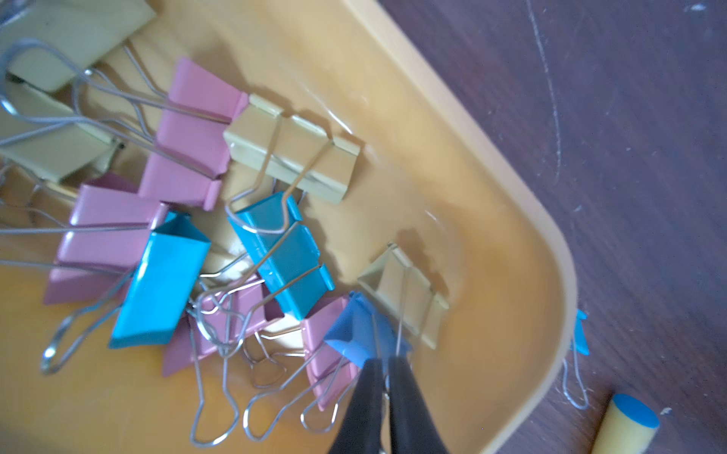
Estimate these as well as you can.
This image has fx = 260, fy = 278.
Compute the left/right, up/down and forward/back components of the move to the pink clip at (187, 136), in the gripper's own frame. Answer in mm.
It's 78 mm to the left, 73 mm up and 48 mm forward in the gripper's frame.

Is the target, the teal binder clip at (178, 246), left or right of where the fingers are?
Hmm, left.

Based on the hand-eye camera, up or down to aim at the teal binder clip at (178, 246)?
Up, toward the teal binder clip at (178, 246).

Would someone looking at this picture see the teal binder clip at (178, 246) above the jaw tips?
Yes.

